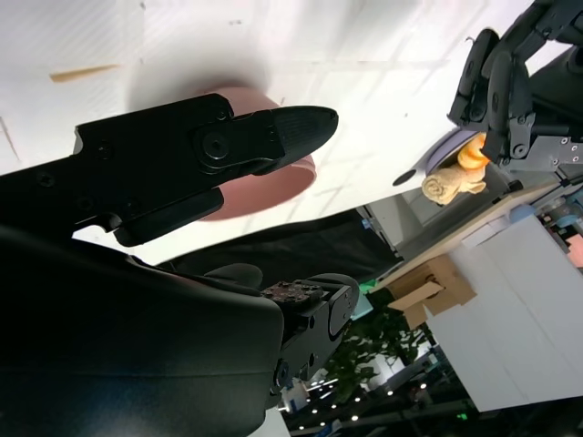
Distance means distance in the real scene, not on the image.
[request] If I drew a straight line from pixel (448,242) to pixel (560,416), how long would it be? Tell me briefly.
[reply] That's roughly 303.6 centimetres.
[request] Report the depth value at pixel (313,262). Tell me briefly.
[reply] It's about 97.1 centimetres away.
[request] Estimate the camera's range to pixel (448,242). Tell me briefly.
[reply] Roughly 184.2 centimetres.
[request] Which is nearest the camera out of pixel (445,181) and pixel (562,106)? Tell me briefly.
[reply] I'd say pixel (562,106).
